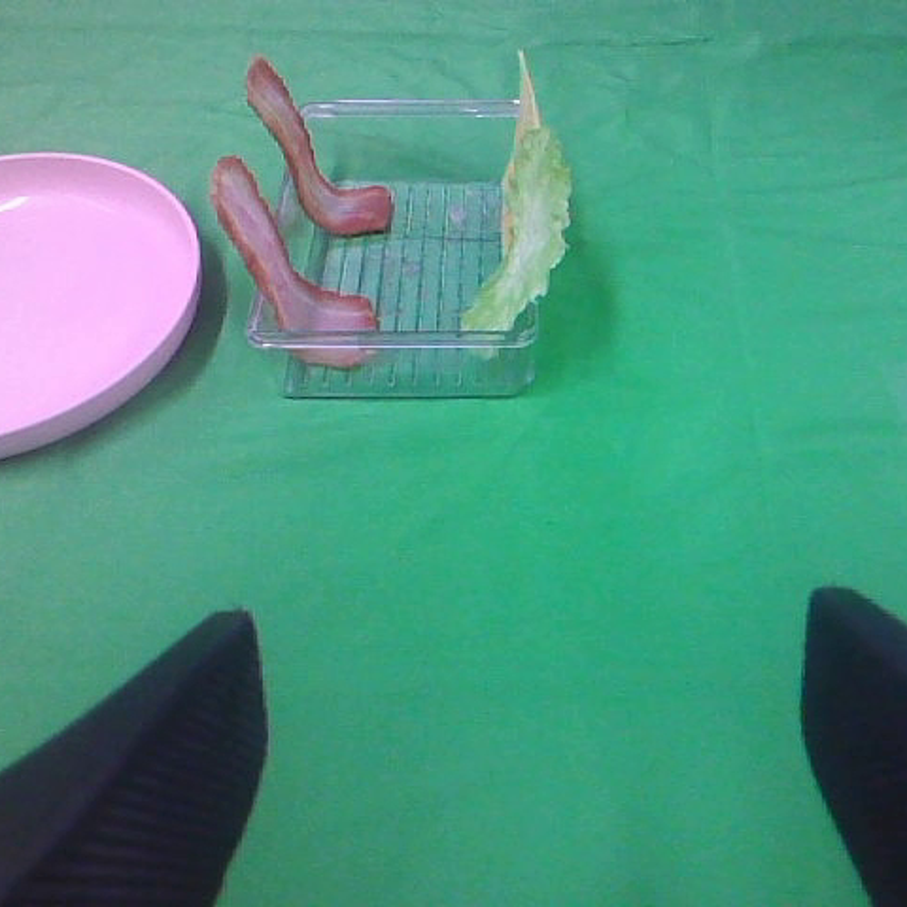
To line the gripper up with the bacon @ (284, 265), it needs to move 11 cm left.
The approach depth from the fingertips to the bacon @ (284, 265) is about 35 cm.
